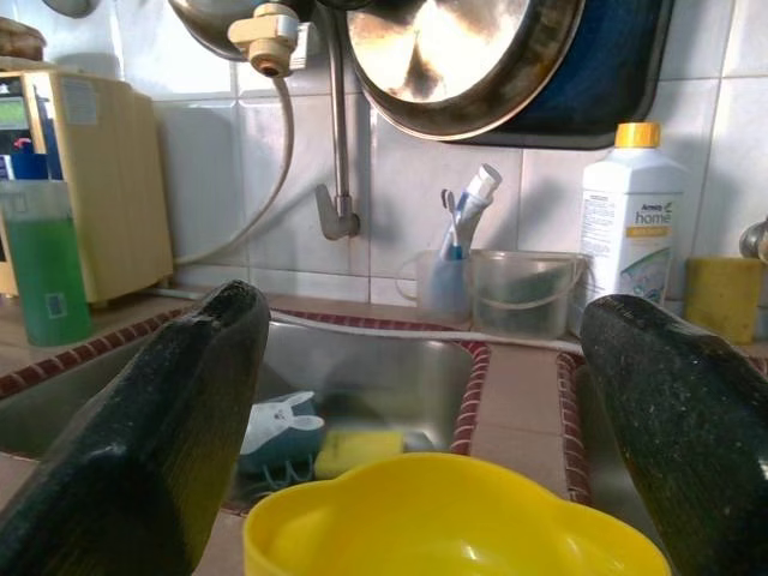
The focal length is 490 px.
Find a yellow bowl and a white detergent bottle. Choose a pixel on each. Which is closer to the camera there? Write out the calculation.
Yellow bowl: at (340, 515), depth ≈ 19.4 cm
White detergent bottle: at (633, 189), depth ≈ 44.6 cm
Depths: 19.4 < 44.6
Answer: yellow bowl
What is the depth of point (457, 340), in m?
0.532
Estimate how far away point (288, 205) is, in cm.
66.6
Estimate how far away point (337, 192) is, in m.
0.606
